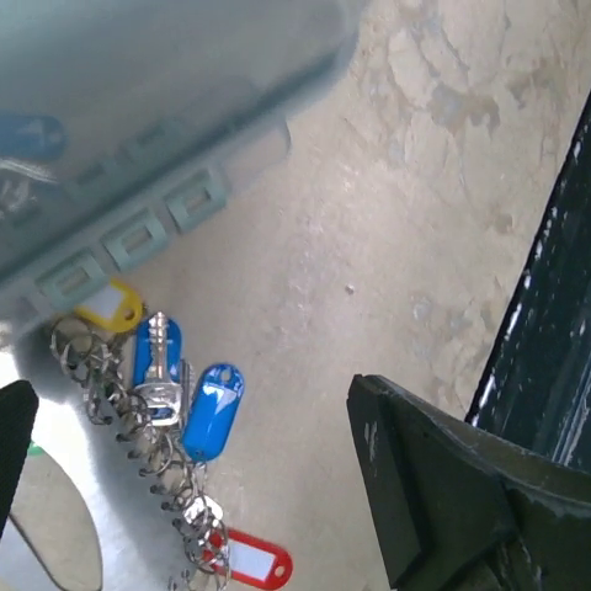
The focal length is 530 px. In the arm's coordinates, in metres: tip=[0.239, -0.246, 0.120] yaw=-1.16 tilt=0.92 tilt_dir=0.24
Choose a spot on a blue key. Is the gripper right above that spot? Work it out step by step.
Blue key: at (221, 387)
Spot straight below the gripper: (159, 364)
Error right in the image ≈ 0.030 m
Error up in the image ≈ -0.012 m
Image right, in the arm's axes = (cos(yaw), sin(yaw)) = (cos(-1.16), sin(-1.16)) = (0.399, -0.917)
Image up, in the arm's axes = (-sin(yaw), cos(yaw)) = (0.917, 0.399)
Move = error right × image right + error up × image up = 0.030 × (0.399, -0.917) + (-0.012) × (0.917, 0.399) = (0.001, -0.032) m
Goal = tip + move = (0.239, -0.246) + (0.001, -0.032) = (0.240, -0.278) m
Length of the move = √(0.001² + (-0.032)²) = 0.032 m
Lined up (within 0.02 m)? 0.032 ≥ 0.02, so no
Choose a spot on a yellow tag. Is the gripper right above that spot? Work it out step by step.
Yellow tag: at (112, 308)
Spot straight below the gripper: (159, 364)
Error right in the image ≈ -0.023 m
Error up in the image ≈ 0.027 m
Image right, in the arm's axes = (cos(yaw), sin(yaw)) = (cos(-1.16), sin(-1.16)) = (0.399, -0.917)
Image up, in the arm's axes = (-sin(yaw), cos(yaw)) = (0.917, 0.399)
Move = error right × image right + error up × image up = -0.023 × (0.399, -0.917) + 0.027 × (0.917, 0.399) = (0.016, 0.032) m
Goal = tip + move = (0.239, -0.246) + (0.016, 0.032) = (0.255, -0.214) m
Length of the move = √(0.016² + 0.032²) = 0.036 m
Lined up (within 0.02 m)? 0.036 ≥ 0.02, so no
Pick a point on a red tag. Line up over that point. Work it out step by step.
Red tag: at (260, 560)
Spot straight below the gripper: (159, 364)
Error right in the image ≈ 0.052 m
Error up in the image ≈ -0.100 m
Image right, in the arm's axes = (cos(yaw), sin(yaw)) = (cos(-1.16), sin(-1.16)) = (0.399, -0.917)
Image up, in the arm's axes = (-sin(yaw), cos(yaw)) = (0.917, 0.399)
Move = error right × image right + error up × image up = 0.052 × (0.399, -0.917) + (-0.100) × (0.917, 0.399) = (-0.071, -0.088) m
Goal = tip + move = (0.239, -0.246) + (-0.071, -0.088) = (0.168, -0.334) m
Length of the move = √((-0.071)² + (-0.088)²) = 0.113 m
Lined up to begin with (within 0.02 m)? 0.113 ≥ 0.02, so no
